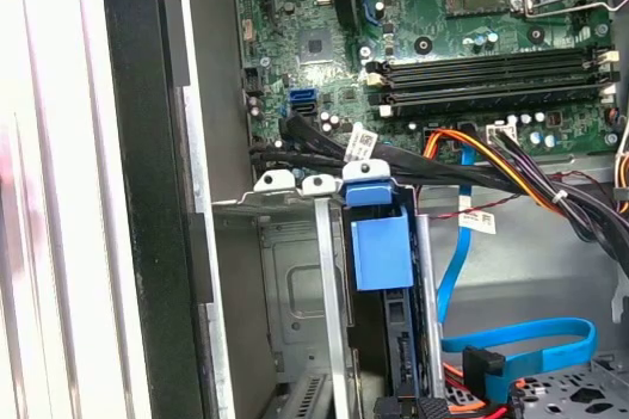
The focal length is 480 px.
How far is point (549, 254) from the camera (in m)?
0.335
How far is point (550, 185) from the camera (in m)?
0.259
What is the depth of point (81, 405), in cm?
34.1
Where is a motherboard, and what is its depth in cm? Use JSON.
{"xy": [406, 41], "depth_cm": 31.3}
